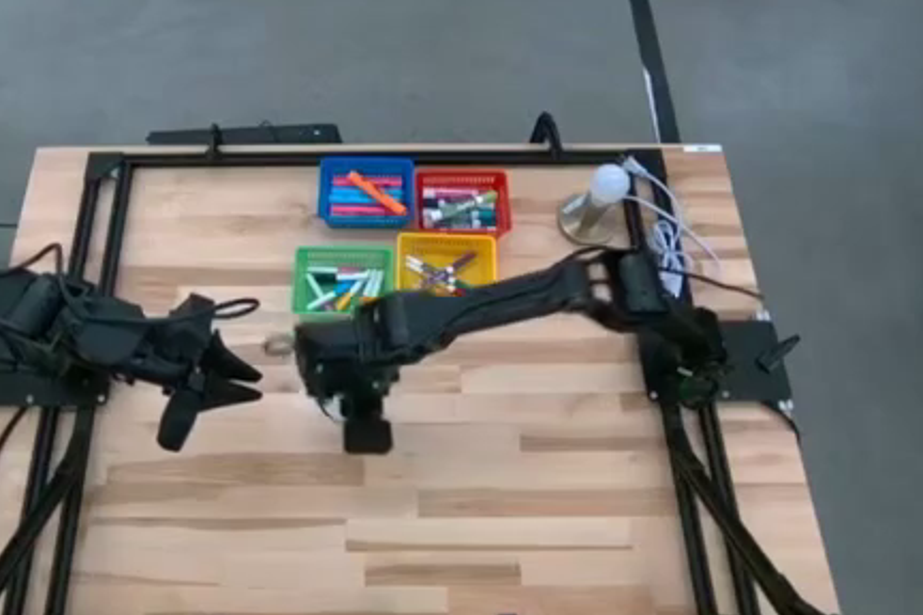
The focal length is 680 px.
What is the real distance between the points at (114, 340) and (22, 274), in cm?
14.7
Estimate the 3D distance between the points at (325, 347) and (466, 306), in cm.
17.0
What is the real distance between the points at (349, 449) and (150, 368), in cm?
27.4
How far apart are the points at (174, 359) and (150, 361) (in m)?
0.03
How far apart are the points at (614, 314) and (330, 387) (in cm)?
34.8
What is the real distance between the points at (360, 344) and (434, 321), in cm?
9.6
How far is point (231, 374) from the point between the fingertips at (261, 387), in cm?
3.8
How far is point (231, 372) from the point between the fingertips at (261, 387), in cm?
3.9
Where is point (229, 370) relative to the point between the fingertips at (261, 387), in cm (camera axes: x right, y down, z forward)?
-3.7, -1.9, 0.1
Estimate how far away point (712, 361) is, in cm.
89.8
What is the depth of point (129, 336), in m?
0.64
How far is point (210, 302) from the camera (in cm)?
79.5
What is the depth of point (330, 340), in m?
0.77
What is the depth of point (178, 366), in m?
0.71
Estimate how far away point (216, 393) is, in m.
0.75
